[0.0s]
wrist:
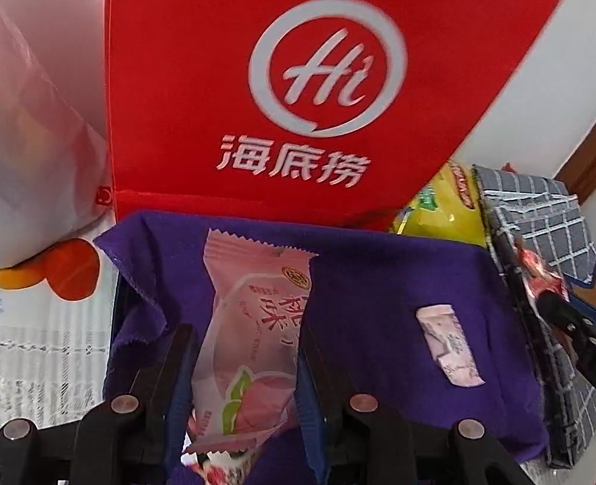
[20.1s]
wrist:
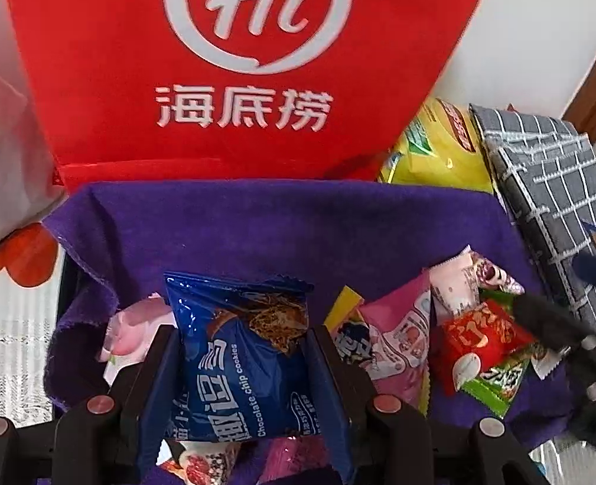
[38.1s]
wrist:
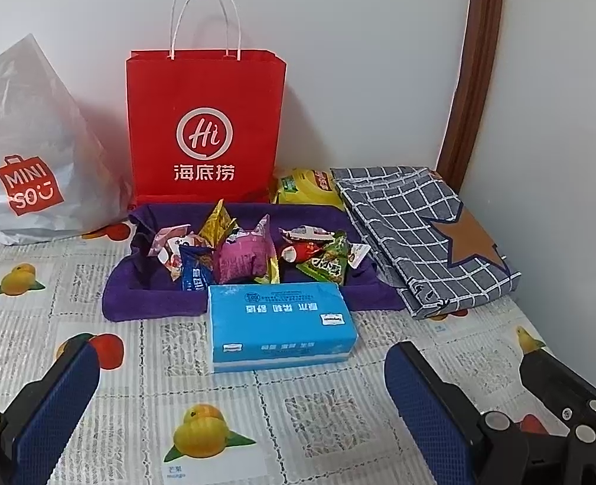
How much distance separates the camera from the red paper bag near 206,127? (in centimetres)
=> 50.8 cm
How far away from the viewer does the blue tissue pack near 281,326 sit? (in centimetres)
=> 36.8 cm
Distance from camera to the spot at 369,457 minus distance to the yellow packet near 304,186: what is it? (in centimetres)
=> -34.1 cm
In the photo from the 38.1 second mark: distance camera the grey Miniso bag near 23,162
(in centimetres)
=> 38.9 cm
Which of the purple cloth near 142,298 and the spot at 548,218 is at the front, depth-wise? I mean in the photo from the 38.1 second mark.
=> The purple cloth near 142,298
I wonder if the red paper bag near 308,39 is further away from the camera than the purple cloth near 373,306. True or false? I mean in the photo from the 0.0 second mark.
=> False
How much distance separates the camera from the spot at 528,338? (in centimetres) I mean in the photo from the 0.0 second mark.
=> 31.0 cm
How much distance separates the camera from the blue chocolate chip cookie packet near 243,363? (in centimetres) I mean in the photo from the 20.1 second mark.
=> 10.2 cm
